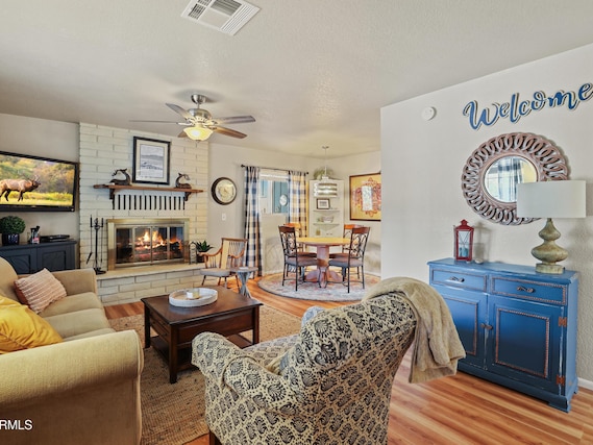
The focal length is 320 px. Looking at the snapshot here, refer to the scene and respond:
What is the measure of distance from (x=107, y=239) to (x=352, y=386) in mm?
4529

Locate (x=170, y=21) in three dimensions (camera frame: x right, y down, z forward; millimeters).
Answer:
(-818, -1302, 2062)

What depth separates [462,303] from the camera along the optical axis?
262cm

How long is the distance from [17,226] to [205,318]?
2.90 metres

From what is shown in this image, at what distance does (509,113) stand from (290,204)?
4699 mm

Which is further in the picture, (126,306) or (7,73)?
(126,306)

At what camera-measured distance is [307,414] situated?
1.21 metres

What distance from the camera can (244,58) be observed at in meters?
2.57

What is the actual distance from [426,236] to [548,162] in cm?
118

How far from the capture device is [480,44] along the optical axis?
2.36 meters

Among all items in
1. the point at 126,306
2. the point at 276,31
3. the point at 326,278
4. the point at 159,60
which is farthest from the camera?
the point at 326,278

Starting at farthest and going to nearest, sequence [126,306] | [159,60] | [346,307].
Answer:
[126,306] → [159,60] → [346,307]

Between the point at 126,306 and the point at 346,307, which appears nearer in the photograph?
the point at 346,307

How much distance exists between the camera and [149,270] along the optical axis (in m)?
4.78

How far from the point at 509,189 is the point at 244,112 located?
2.93m

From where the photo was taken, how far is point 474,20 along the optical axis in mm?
2067

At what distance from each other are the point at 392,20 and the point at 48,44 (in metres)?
2.45

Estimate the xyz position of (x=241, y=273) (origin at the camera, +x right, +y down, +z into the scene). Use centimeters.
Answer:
(-72, 66, 414)

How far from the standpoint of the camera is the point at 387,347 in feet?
4.18

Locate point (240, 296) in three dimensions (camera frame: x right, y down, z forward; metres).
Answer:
(-0.53, 0.70, 3.01)

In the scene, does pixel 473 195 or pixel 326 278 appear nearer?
pixel 473 195

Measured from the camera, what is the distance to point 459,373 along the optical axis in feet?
8.67

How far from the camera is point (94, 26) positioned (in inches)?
83.0
